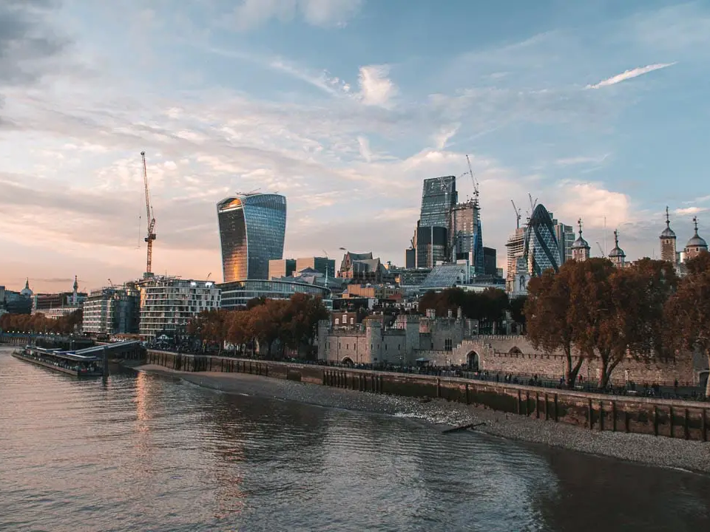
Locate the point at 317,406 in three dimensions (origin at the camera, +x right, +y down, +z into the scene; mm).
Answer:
(-3932, 14819, 67969)

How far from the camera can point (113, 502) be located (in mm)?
31752

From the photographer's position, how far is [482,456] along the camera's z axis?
41.6 metres

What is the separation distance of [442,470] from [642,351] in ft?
83.6

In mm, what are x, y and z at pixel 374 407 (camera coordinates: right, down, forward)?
(1991, 14313, 64845)

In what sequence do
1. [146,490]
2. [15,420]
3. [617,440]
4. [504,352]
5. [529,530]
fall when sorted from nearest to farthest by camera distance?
[529,530], [146,490], [617,440], [15,420], [504,352]

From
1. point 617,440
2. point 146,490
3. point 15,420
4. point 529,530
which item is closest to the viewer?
point 529,530

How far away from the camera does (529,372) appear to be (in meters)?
74.0

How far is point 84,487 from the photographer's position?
34.4m

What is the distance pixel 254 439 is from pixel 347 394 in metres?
27.8

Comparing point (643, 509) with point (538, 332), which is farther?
point (538, 332)

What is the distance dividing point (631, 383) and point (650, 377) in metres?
6.06

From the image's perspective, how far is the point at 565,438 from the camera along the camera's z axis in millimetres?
46034

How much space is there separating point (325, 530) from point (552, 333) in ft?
122

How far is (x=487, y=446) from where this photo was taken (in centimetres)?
4478

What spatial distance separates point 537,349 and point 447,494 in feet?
117

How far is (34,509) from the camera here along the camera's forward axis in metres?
30.8

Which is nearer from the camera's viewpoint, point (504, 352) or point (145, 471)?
point (145, 471)

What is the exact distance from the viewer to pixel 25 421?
53956mm

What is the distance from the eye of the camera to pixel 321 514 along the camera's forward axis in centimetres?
3027

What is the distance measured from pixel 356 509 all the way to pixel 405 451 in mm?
12541

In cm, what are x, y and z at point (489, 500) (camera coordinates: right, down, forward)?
(677, 1184, 3224)

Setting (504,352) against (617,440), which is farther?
(504,352)
